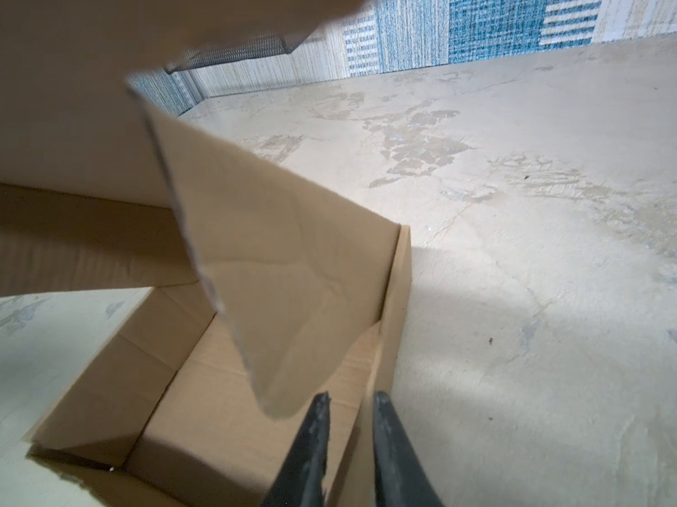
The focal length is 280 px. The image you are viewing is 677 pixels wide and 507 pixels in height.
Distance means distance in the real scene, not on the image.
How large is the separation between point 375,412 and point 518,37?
1.961 ft

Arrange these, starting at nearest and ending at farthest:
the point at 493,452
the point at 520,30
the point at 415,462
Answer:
the point at 415,462, the point at 493,452, the point at 520,30

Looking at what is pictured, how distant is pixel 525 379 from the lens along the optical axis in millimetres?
147

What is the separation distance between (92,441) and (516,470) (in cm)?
21.4

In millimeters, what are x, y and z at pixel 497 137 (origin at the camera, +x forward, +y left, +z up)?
(299, -172, 117)

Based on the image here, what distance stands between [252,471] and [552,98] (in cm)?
44.1

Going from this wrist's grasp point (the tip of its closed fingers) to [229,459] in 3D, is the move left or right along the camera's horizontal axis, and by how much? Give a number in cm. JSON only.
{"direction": "left", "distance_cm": 6.2}

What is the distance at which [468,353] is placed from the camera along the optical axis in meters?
0.163

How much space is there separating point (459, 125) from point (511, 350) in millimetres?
271

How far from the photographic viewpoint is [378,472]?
7.3cm

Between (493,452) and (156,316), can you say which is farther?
(156,316)

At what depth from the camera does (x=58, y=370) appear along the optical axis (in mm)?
240

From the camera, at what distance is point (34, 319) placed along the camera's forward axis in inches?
11.60

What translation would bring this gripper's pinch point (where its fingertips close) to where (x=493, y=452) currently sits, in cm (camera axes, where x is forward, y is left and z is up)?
(3.6, -6.9, -3.8)

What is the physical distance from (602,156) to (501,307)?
18.2 cm

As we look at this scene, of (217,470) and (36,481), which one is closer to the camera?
(217,470)

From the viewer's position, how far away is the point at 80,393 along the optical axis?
0.157 m

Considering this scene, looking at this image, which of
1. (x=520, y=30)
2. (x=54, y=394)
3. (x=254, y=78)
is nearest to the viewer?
(x=54, y=394)

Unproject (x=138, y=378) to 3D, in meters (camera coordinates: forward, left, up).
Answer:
(0.181, 0.121, -0.072)

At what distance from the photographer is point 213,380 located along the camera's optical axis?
0.191m

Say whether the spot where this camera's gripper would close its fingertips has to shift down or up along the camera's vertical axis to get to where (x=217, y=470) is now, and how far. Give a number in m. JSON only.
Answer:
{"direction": "down", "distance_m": 0.059}

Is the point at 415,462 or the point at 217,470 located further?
the point at 217,470

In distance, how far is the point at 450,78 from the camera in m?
0.439

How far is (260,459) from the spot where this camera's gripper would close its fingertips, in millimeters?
91

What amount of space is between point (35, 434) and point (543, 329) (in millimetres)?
266

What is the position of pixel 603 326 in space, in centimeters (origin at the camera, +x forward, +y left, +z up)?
(15.2, -14.7, -3.8)

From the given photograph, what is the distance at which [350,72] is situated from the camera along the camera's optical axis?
0.594 metres
